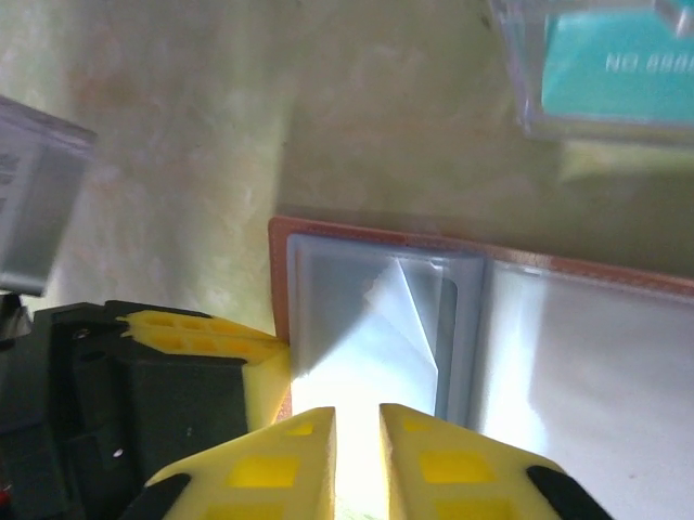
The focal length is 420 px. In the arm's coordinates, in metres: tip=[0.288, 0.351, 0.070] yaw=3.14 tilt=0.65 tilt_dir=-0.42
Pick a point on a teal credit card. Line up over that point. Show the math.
Teal credit card: at (615, 64)
Where the gripper would land: (437, 358)
Gap right in the image ~ 0.041 m
Gap up in the image ~ 0.075 m
Image right, in the arm's axes = (cos(yaw), sin(yaw)) = (cos(3.14), sin(3.14)) = (-1.000, 0.002)
Image up, in the arm's axes = (-sin(yaw), cos(yaw)) = (-0.002, -1.000)
Move = gap right * image right + gap up * image up = 0.041 * (-1.000, 0.002) + 0.075 * (-0.002, -1.000) = (-0.041, -0.075) m
Target = tip + move = (0.288, 0.351) + (-0.041, -0.075) = (0.247, 0.276) m
Distance to move = sqrt((-0.041)**2 + (-0.075)**2) = 0.085 m
Already lined up (within 0.02 m)? 0.085 >= 0.02, so no
